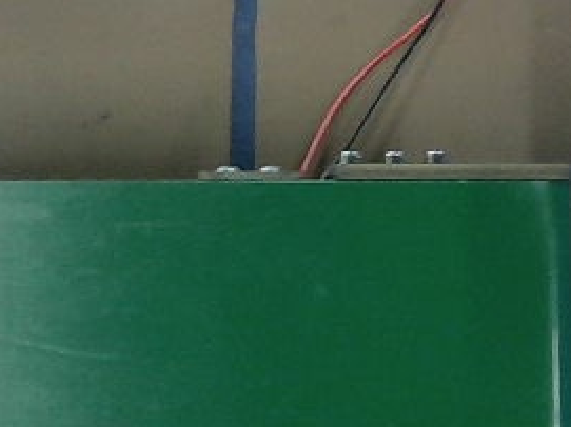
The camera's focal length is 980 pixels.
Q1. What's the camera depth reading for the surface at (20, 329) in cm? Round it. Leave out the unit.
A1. 32

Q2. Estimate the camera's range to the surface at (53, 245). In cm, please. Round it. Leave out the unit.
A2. 32

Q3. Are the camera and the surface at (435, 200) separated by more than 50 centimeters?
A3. no

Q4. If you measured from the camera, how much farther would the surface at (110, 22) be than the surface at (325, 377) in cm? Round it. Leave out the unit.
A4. 7

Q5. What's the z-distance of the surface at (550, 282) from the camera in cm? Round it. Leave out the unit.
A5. 33

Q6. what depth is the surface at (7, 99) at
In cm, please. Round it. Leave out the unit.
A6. 39

